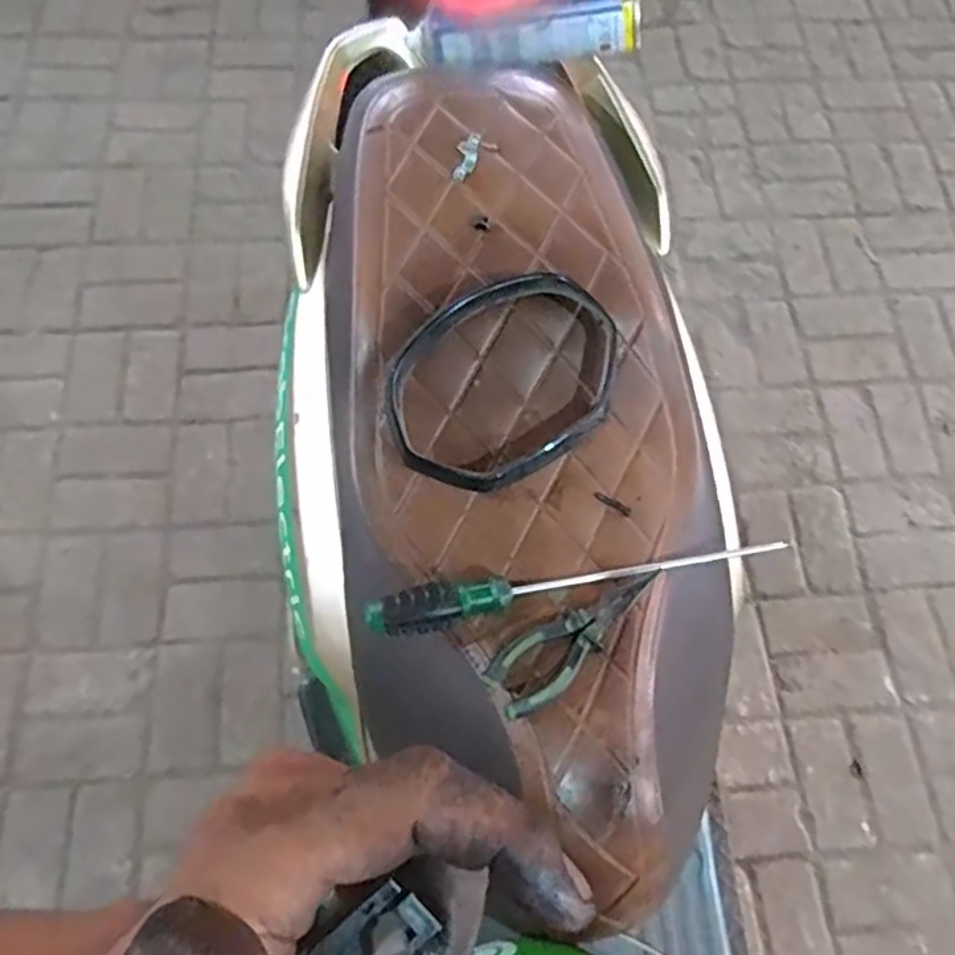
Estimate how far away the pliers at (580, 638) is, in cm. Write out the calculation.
Edge pixels: (484, 681), (655, 573)
Real span parallel to the image plane ~ 14.9 cm
Span in the image = sqrt((655 - 484)**2 + (681 - 573)**2) = 202 px
Focal length ~ 750 px
Distance from the camera = focal length * real span / span in the image = 750 * 14.9 / 202 = 55.3 cm
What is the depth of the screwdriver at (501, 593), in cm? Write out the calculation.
Edge pixels: (382, 633), (785, 542)
Real span parallel to the image plane ~ 32.2 cm
Span in the image = sqrt((785 - 382)**2 + (633 - 542)**2) = 413 px
Distance from the camera = focal length * real span / span in the image = 750 * 32.2 / 413 = 58.5 cm
